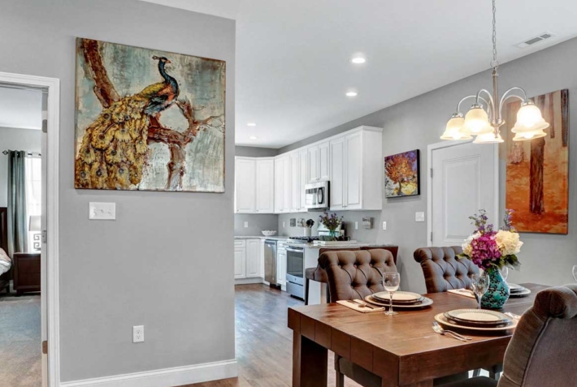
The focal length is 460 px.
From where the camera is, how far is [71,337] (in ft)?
9.61

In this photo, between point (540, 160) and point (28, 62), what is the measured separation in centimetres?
369

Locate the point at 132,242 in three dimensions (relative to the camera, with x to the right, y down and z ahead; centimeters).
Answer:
(-101, 33, 310)

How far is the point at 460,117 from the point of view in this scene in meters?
2.36

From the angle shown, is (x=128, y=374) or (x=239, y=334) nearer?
(x=128, y=374)

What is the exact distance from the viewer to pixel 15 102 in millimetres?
6022

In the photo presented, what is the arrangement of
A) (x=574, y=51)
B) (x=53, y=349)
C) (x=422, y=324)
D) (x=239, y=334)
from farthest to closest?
(x=239, y=334), (x=574, y=51), (x=53, y=349), (x=422, y=324)

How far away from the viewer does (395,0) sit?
302cm

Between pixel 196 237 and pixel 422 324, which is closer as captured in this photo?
pixel 422 324

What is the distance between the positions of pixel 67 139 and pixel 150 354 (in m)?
1.47

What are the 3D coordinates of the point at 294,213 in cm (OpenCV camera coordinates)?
(13, 38, 831)

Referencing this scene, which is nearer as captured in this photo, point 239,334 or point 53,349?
point 53,349

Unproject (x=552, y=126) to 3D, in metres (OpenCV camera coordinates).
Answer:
(2.10, -0.53, 3.50)

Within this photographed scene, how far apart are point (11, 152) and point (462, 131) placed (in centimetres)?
711

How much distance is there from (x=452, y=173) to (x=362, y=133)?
5.01ft

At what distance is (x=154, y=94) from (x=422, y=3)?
6.12ft

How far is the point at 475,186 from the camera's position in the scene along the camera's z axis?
170 inches

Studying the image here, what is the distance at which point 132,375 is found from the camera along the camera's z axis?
304cm

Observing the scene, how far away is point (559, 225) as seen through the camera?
3.41m

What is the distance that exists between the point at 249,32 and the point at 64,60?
1.30 meters

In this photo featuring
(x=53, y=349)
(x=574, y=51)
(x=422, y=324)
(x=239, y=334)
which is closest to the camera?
(x=422, y=324)

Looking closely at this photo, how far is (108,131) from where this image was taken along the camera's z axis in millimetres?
3061

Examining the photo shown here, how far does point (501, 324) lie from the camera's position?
5.26ft
